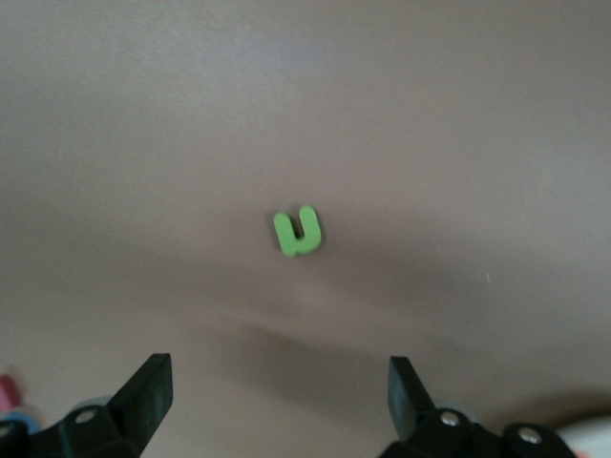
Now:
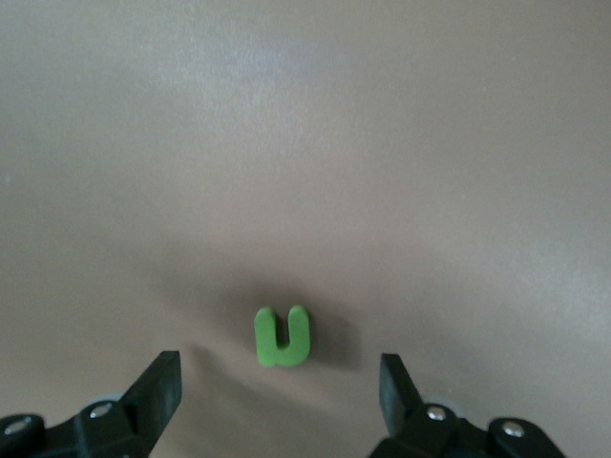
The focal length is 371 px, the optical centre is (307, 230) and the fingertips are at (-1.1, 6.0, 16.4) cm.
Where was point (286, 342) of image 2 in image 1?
[302, 234]
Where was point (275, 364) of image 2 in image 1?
[296, 252]
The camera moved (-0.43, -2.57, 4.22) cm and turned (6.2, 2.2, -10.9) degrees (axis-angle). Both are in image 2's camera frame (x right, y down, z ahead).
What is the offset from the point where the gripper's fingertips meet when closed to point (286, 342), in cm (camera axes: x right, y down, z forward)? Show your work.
Match in image 1: (302, 234)
Lens distortion: small
Without the rotation = (302, 234) rotated by (-6.2, -2.2, 10.9) degrees = (283, 272)
Shift in y = 272 - 342 = -70 px
Pixels from centre = 272 - 230 = 42 px
Depth = (focal length * move down - pixels from centre * move ahead) / shift = (371 * (-2.57) - 42 * 4.22) / (-70) = (-953.47 - 177.24) / (-70) = -1130.71 / (-70) = 16.2 cm
Right of the camera = (x - centre x) * depth / focal length = (286 - 307) * 16.2 / 371 = -0.9 cm
Down from the camera = (y - centre y) * depth / focal length = (342 - 230) * 16.2 / 371 = 4.9 cm
Offset = (right, down, depth) - fingertips = (-0.9, 4.9, 16.2) - (-1.1, 6.0, 16.4) = (0.2, -1.1, -0.2) cm
Is that point where the fingertips would close? maybe
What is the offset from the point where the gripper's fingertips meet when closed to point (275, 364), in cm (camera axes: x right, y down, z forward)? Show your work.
Match in image 1: (296, 252)
Lens distortion: small
Without the rotation = (296, 252) rotated by (-6.2, -2.2, 10.9) degrees = (274, 289)
Shift in y = 289 - 364 = -75 px
Pixels from centre = 289 - 230 = 59 px
Depth = (focal length * move down - pixels from centre * move ahead) / shift = (371 * (-2.57) - 59 * 4.22) / (-75) = (-953.47 - 248.98) / (-75) = -1202.45 / (-75) = 16.0 cm
Right of the camera = (x - centre x) * depth / focal length = (275 - 307) * 16.0 / 371 = -1.4 cm
Down from the camera = (y - centre y) * depth / focal length = (364 - 230) * 16.0 / 371 = 5.8 cm
Offset = (right, down, depth) - fingertips = (-1.4, 5.8, 16.0) - (-1.1, 6.0, 16.4) = (-0.3, -0.2, -0.4) cm
Is that point where the fingertips would close? yes
